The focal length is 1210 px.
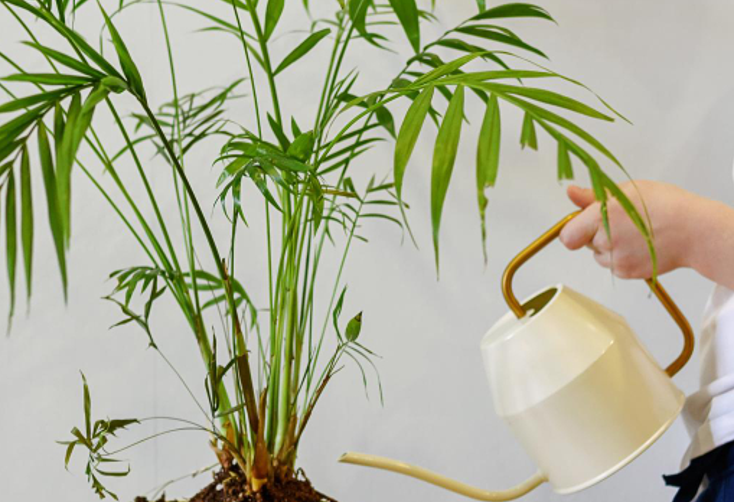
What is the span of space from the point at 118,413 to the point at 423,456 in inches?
11.5

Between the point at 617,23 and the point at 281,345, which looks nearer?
the point at 281,345

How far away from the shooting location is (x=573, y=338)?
89 centimetres

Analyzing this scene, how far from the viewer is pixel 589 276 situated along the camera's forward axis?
3.89ft

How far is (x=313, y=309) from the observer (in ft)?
3.73

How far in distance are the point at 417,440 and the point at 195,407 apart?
214 mm

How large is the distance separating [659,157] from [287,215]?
44 centimetres

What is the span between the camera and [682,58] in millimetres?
1205

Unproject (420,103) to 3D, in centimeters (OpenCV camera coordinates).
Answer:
(3, -9, 74)

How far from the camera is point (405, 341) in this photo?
3.80ft

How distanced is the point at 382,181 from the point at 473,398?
0.74ft

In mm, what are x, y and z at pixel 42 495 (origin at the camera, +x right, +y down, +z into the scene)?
(-302, 227, 1105)

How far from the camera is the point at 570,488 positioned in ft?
3.01

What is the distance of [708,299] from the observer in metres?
1.13

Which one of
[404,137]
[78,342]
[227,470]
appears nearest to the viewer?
[404,137]

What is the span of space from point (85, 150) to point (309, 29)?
24 cm

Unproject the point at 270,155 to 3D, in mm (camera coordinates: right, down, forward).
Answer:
(-67, -66, 840)

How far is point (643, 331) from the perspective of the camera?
1195 millimetres

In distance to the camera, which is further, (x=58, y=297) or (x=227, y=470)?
(x=58, y=297)

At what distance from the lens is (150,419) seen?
1.10 metres

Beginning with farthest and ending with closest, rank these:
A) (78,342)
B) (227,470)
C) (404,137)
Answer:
(78,342) > (227,470) > (404,137)

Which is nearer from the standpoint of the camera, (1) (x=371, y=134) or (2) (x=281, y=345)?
(2) (x=281, y=345)

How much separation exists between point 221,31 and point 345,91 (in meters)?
0.18
